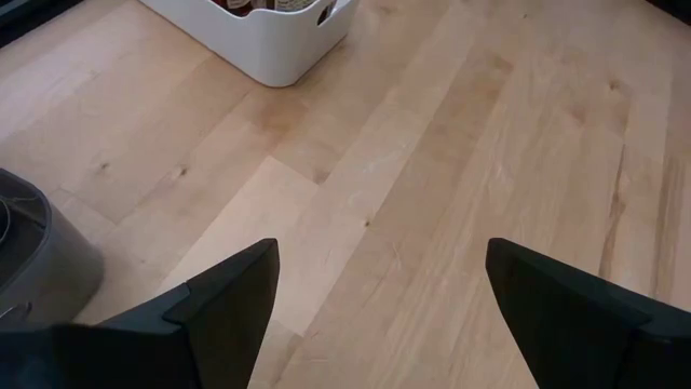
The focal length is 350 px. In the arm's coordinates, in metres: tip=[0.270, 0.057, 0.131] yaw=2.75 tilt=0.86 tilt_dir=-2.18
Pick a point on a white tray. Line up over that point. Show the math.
White tray: at (272, 42)
Spot straight below the gripper: (313, 321)
Offset right in the image ~ -0.048 m
Offset up in the image ~ 0.179 m
Image right, in the arm's axes = (cos(yaw), sin(yaw)) = (cos(2.75), sin(2.75)) = (-0.924, 0.382)
Image up, in the arm's axes = (-sin(yaw), cos(yaw)) = (-0.382, -0.924)
Move = offset right * image right + offset up * image up = -0.048 * (-0.924, 0.382) + 0.179 * (-0.382, -0.924) = (-0.024, -0.184) m
New position = tip + move = (0.270, 0.057) + (-0.024, -0.184) = (0.246, -0.127) m
Distance to move = sqrt((-0.024)**2 + (-0.184)**2) = 0.186 m
Lined up to begin with (within 0.02 m)? 0.186 >= 0.02, so no
